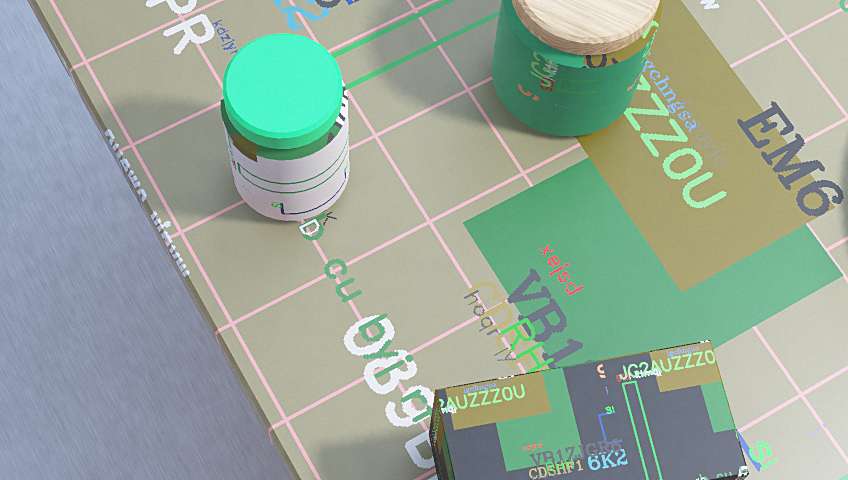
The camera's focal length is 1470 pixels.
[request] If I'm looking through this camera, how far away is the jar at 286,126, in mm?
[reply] The camera is 676 mm from the jar at 286,126.
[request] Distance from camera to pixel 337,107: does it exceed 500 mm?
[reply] yes
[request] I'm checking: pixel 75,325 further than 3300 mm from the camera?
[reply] no
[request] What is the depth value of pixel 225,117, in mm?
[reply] Pixel 225,117 sits about 697 mm away.
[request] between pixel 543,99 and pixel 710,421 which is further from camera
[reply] That would be pixel 543,99.
